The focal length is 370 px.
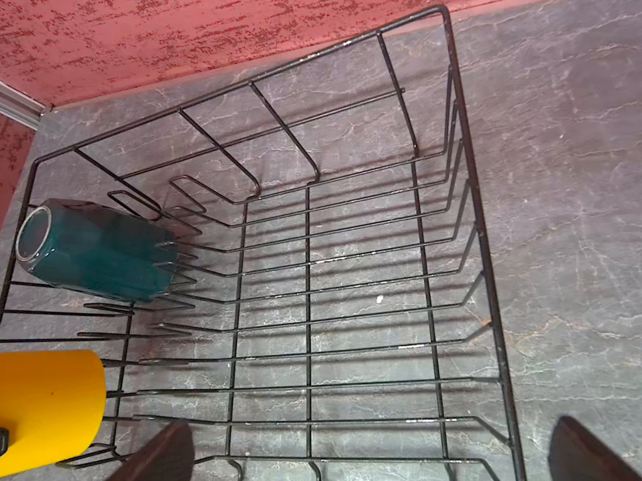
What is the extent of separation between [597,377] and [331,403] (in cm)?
21.2

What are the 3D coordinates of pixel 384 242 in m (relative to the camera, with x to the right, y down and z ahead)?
(0.063, 0.002, 0.344)

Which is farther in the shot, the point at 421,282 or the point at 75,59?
the point at 75,59

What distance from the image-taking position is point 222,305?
41.2cm

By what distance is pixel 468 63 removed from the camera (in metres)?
0.353

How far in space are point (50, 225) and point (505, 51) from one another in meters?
0.437

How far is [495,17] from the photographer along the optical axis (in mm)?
352

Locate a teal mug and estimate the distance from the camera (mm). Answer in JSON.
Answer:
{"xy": [105, 255], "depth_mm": 362}

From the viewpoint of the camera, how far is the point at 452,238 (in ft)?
0.945

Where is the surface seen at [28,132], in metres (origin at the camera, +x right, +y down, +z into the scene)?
(-0.540, -0.189, 0.759)

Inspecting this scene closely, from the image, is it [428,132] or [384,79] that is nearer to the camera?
[428,132]

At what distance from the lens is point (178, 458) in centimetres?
9.6

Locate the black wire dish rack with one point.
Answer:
(481, 255)

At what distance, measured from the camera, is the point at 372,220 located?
356mm

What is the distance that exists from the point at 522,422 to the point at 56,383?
35.4cm

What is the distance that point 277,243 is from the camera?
15.77 inches

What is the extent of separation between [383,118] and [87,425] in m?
0.367

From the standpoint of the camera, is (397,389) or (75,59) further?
(75,59)

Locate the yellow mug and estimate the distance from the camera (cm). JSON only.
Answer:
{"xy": [14, 406], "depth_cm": 28.5}

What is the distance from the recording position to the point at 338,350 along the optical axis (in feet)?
1.099
